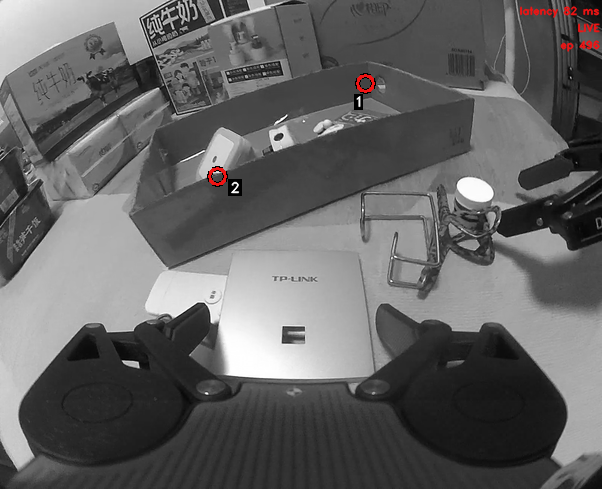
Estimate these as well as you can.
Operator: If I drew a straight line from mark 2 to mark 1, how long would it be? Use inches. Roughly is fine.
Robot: I get 13 inches.
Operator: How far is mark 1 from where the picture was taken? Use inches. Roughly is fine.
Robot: It's 15 inches away.
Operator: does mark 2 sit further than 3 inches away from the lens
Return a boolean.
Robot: True
